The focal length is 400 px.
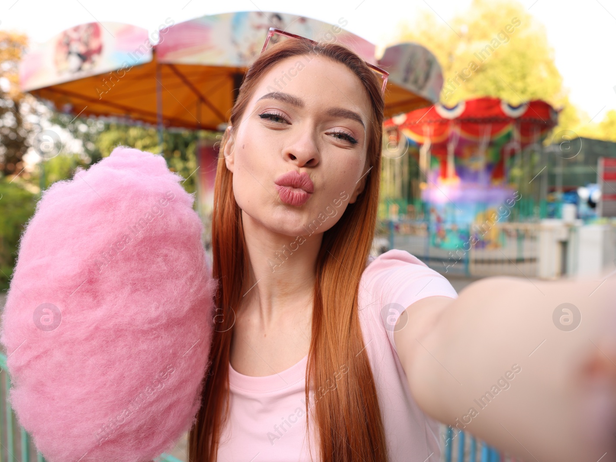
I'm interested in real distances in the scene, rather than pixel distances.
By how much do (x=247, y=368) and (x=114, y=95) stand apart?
6.17m

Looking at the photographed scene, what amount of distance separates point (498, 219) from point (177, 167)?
8.80 m

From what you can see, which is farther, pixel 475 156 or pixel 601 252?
pixel 475 156

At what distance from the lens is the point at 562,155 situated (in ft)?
47.2

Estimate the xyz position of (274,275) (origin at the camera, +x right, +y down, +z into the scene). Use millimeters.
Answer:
(-96, 127, 1146)

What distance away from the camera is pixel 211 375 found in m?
1.07

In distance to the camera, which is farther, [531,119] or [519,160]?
[519,160]

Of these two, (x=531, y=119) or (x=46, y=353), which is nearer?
(x=46, y=353)

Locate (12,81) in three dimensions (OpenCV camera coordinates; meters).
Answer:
(-7.59, -3.84, 10.21)

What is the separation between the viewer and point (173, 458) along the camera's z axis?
1.26 metres

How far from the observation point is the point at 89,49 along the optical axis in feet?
13.1

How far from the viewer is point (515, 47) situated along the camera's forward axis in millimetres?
16624

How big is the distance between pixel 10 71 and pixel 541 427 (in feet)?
44.0

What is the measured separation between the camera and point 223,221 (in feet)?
4.09

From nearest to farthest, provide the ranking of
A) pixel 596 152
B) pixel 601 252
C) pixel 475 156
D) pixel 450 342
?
pixel 450 342, pixel 601 252, pixel 475 156, pixel 596 152

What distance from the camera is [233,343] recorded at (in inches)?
45.2

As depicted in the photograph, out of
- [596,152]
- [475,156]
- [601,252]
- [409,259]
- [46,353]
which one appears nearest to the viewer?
[46,353]

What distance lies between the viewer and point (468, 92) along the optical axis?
57.8 feet

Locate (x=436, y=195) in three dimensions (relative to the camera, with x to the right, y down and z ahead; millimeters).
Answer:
(4086, -1144, 12686)

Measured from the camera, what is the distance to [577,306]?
0.35 m

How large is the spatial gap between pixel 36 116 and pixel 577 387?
13.1 meters

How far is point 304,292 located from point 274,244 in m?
0.17

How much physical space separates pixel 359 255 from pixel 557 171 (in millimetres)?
25870
